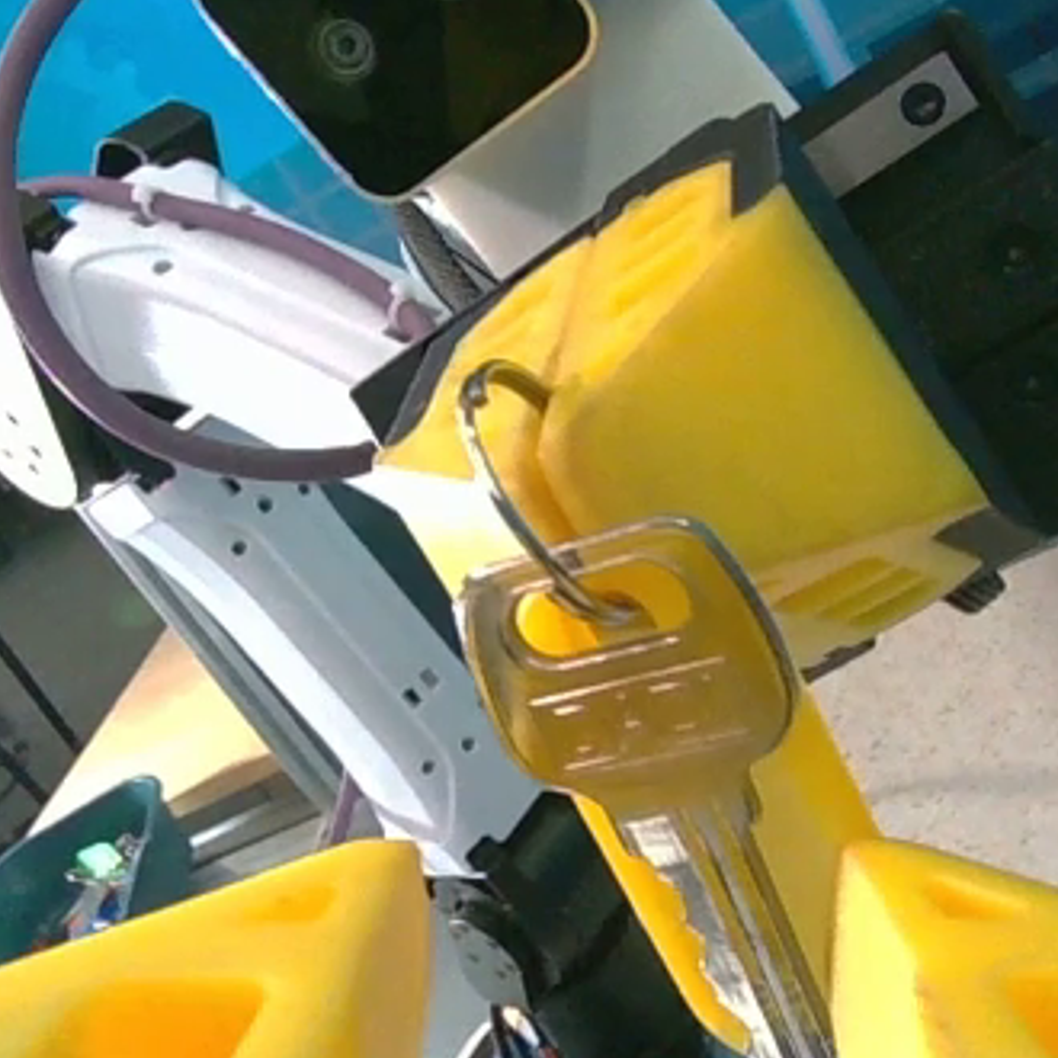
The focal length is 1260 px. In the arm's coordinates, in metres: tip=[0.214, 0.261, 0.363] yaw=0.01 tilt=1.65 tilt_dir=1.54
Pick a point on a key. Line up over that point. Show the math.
Key: at (649, 722)
Spot straight below the gripper: (625, 899)
Gap right in the picture ≈ 0.008 m
Gap up in the picture ≈ 0.003 m
Picture right, in the arm's axes = (cos(yaw), sin(yaw)) = (cos(0.01), sin(0.01)) = (1.000, 0.010)
Picture up, in the arm's axes = (-sin(yaw), cos(yaw)) = (-0.010, 1.000)
Move = gap right * picture right + gap up * picture up = 0.008 * (1.000, 0.010) + 0.003 * (-0.010, 1.000) = (0.008, 0.003) m
New position = tip + move = (0.214, 0.261) + (0.008, 0.003) = (0.222, 0.264) m
Distance to move = sqrt(0.008^2 + 0.003^2) = 0.009 m
Lined up to begin with (within 0.02 m)? 0.009 < 0.02, so yes
